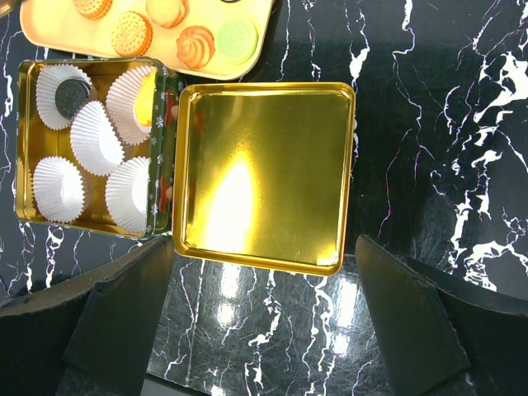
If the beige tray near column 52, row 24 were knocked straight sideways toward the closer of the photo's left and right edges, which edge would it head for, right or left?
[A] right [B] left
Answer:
B
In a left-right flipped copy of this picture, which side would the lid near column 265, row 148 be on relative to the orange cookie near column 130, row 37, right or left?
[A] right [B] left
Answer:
B
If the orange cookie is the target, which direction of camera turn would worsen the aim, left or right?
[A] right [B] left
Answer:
A
